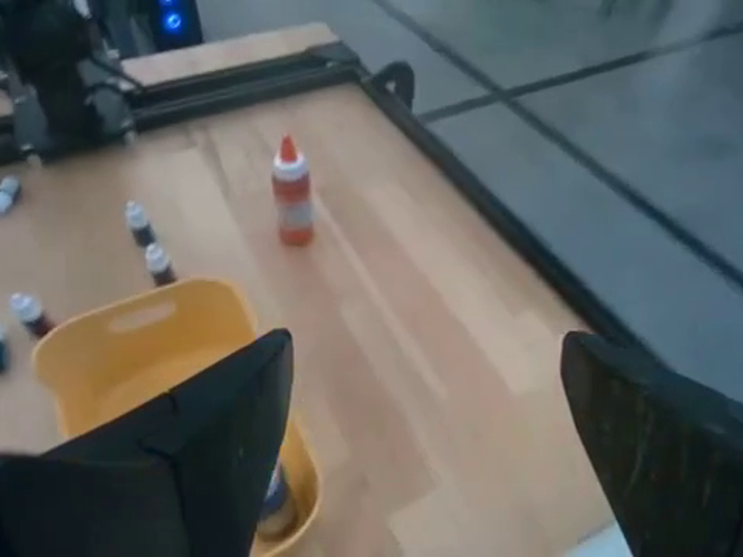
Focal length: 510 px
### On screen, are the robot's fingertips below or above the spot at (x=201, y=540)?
Above.

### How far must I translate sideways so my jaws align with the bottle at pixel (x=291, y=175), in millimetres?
90 mm to the left.

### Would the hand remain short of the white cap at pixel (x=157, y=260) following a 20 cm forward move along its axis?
Yep.

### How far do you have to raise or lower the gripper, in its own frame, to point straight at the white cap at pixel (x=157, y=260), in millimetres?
89 mm down.

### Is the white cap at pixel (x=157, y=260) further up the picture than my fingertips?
Yep.

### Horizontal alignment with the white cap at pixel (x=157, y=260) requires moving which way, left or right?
Left.

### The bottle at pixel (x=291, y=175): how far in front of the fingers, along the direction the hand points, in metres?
About 0.358 m.

